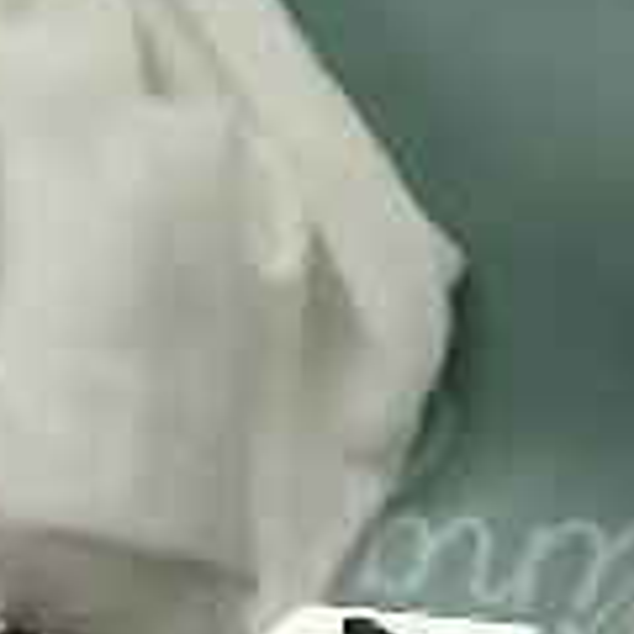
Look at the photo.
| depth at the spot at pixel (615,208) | 0.166 m |
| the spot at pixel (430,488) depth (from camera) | 0.202 m |
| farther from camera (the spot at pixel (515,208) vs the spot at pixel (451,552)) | the spot at pixel (451,552) |
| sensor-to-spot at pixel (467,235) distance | 0.181 m |
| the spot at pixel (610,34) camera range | 0.159 m |
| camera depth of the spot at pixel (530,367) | 0.182 m |
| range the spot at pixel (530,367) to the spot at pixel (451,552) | 0.039 m |
